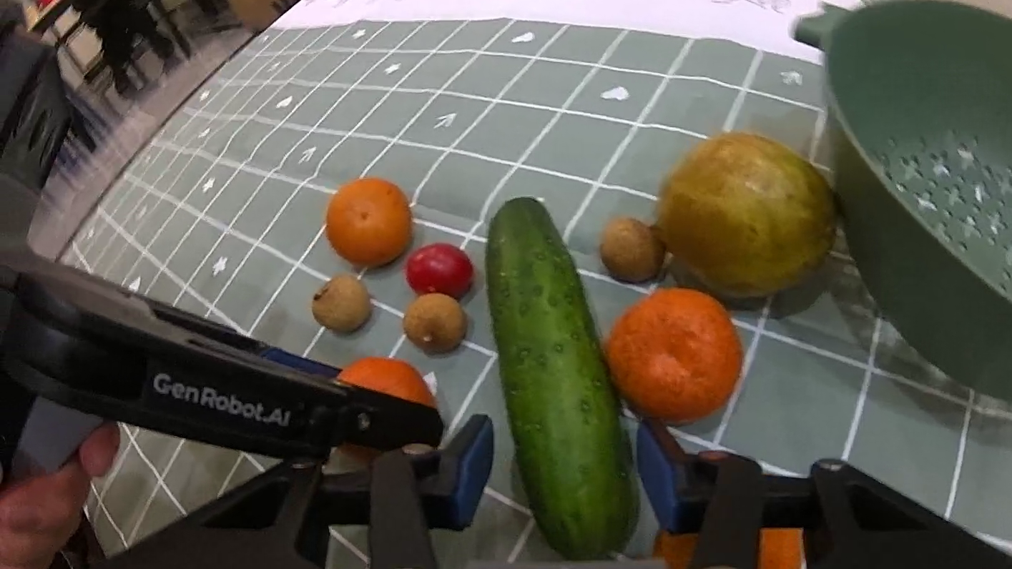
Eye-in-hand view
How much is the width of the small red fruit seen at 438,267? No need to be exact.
2 cm
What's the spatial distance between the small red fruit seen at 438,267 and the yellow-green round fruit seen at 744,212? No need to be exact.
They're about 13 cm apart.
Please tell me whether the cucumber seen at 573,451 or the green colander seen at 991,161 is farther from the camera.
The green colander is deeper.
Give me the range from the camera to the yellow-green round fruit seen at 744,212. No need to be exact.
It's 17 cm away.
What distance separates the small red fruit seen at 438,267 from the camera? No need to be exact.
23 cm or so.
